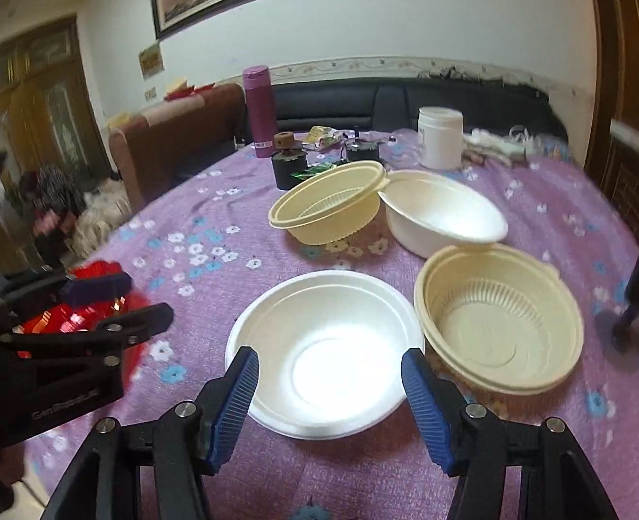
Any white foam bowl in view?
yes
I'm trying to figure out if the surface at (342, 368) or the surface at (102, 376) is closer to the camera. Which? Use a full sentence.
From the camera's viewpoint, the closer of the surface at (342, 368) and the surface at (102, 376) is the surface at (102, 376).
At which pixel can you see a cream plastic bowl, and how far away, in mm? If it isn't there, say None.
(499, 319), 225 millimeters
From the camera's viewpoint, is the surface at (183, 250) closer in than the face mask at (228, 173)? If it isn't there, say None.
None
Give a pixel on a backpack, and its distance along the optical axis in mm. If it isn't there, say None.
None
